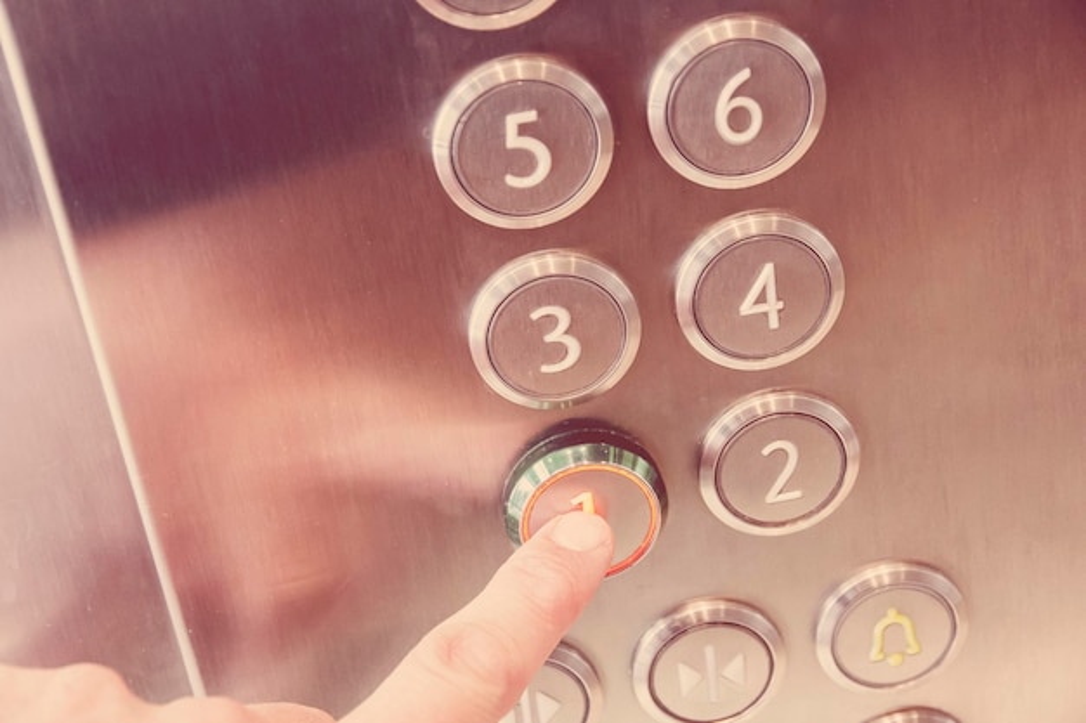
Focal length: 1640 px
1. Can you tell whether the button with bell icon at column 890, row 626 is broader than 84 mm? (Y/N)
N
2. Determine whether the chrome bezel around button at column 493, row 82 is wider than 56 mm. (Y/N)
N
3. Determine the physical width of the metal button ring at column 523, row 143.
37 mm
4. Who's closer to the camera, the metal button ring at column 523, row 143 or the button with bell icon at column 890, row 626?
the metal button ring
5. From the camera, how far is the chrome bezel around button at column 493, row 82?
324 mm
